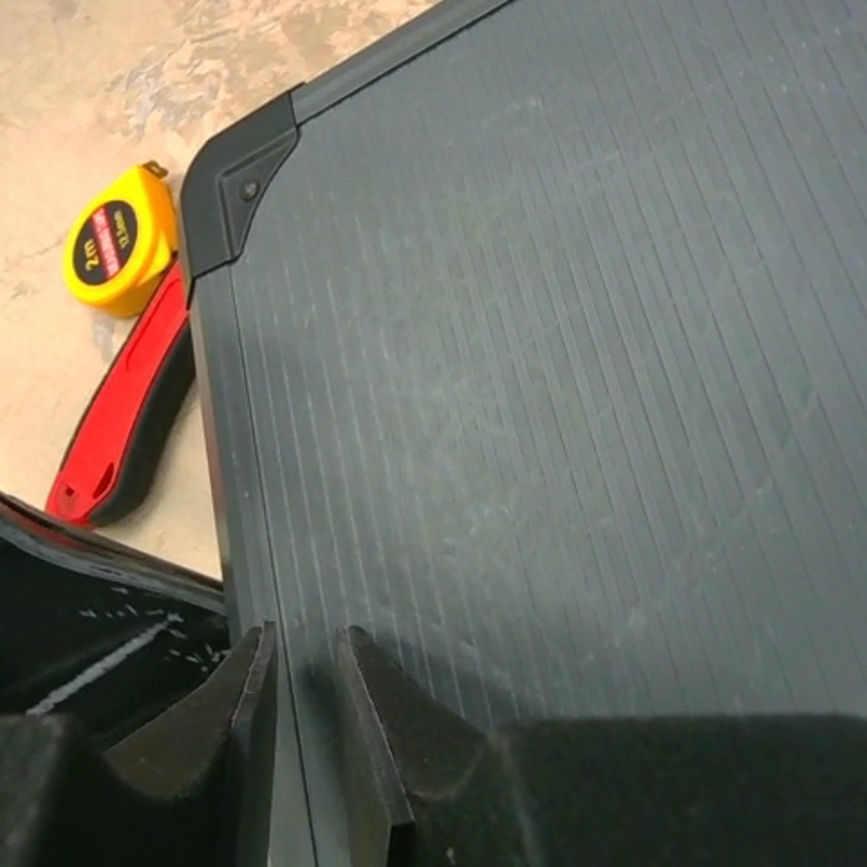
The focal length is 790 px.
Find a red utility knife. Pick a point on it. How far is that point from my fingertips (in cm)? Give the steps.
Where the fingertips would meet: at (308, 637), depth ~ 14.6 cm
Red utility knife: at (107, 474), depth ~ 31.7 cm
Forward = object depth - fingertip depth = 31.7 - 14.6 = 17.1 cm
Right of the fingertips ~ -8.4 cm
Down from the fingertips ~ -2.4 cm
Straight-line distance = sqrt(forward**2 + right**2 + down**2) = sqrt(17.1**2 + (-8.4)**2 + (-2.4)**2) = 19.2 cm
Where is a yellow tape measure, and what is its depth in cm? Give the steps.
Position in the image: (123, 239)
Edge pixels: (90, 304), (162, 170)
Apparent size = sqrt((162 - 90)**2 + (304 - 170)**2) = 152 px
True size ~ 6.9 cm
Depth = focal length * true size / apparent size = 790 * 6.9 / 152 = 35.9 cm
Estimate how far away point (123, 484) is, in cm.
31.4
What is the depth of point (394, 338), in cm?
16.0
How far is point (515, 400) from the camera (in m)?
0.145
